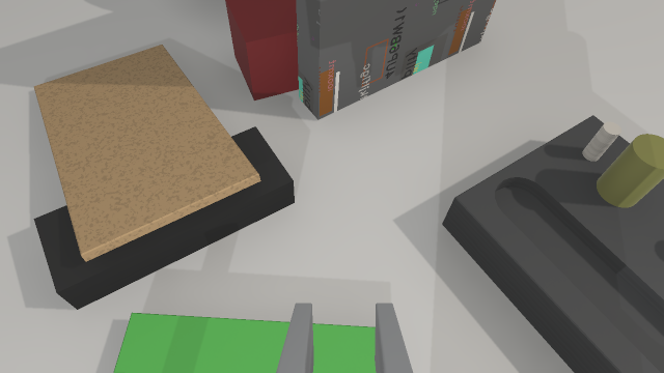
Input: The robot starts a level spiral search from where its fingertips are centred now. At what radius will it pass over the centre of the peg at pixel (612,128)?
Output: 0.17 meters
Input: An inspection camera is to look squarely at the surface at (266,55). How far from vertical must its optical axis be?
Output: 90°
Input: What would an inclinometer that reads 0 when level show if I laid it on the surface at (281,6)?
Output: 0°
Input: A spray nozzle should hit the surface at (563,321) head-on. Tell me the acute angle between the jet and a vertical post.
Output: 89°
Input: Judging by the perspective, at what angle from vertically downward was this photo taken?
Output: 34°
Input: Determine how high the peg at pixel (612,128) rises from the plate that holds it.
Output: 0.02 meters
